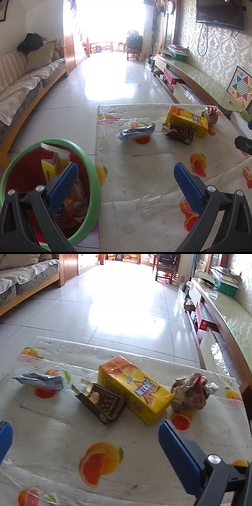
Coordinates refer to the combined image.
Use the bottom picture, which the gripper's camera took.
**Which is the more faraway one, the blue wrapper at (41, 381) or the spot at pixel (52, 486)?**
blue wrapper at (41, 381)

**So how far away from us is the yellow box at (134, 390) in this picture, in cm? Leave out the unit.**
28.2

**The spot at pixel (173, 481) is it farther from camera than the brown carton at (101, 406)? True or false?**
false

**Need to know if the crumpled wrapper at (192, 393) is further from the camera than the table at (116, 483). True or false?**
true

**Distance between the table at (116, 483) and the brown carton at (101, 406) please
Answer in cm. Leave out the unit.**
12.5

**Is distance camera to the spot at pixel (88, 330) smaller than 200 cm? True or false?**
true

